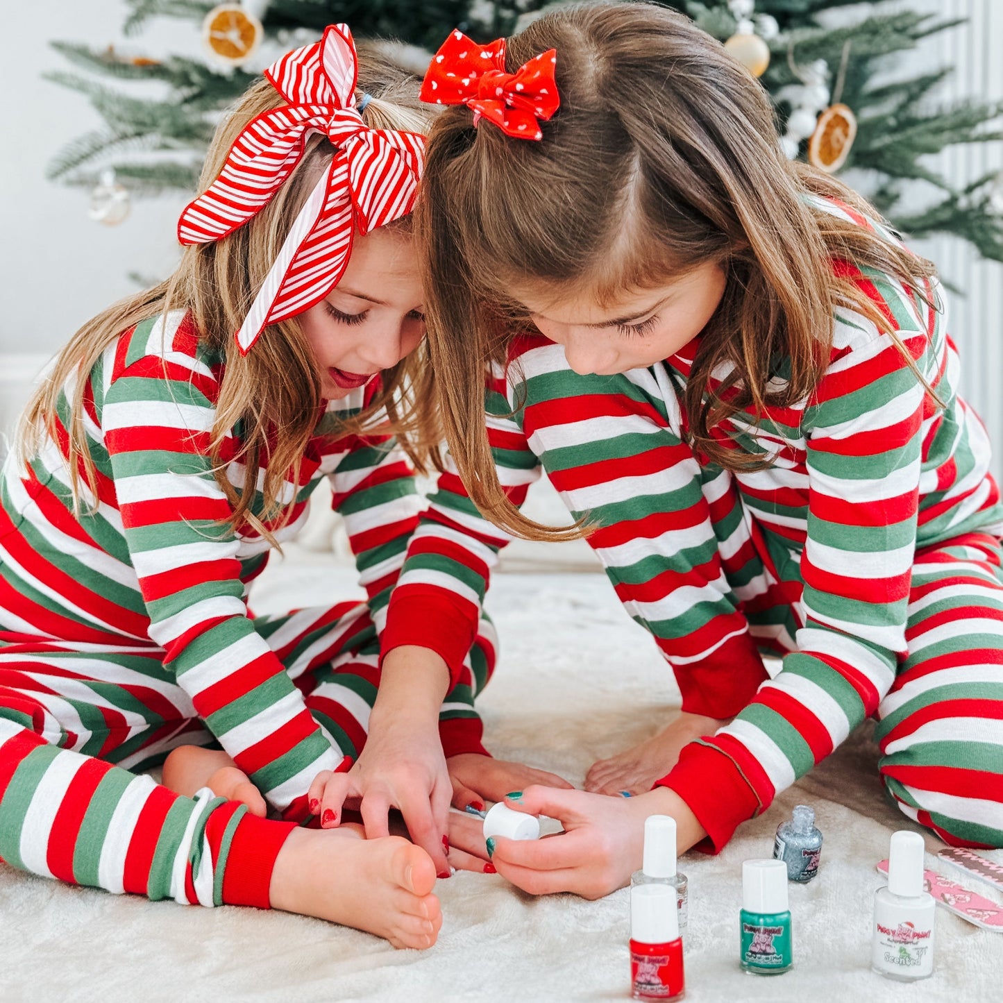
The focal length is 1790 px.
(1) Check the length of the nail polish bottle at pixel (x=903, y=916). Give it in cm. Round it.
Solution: ~7cm
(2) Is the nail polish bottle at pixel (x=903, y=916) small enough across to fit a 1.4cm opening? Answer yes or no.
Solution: No
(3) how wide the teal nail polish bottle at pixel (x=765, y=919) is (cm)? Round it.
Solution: ~2cm
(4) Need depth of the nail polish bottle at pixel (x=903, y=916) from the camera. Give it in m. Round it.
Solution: ~0.81m
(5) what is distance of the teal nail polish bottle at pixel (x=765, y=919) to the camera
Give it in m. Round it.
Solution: ~0.82m
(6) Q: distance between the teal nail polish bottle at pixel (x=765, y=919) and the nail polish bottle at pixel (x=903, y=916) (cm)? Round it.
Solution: ~6cm
